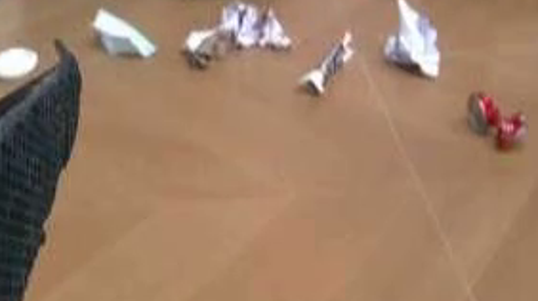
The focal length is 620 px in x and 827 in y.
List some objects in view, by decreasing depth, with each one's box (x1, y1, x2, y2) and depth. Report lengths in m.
crumpled paper: [183, 2, 292, 69], 1.406 m
crumpled paper: [92, 10, 156, 57], 1.348 m
crumpled paper: [300, 32, 355, 95], 1.207 m

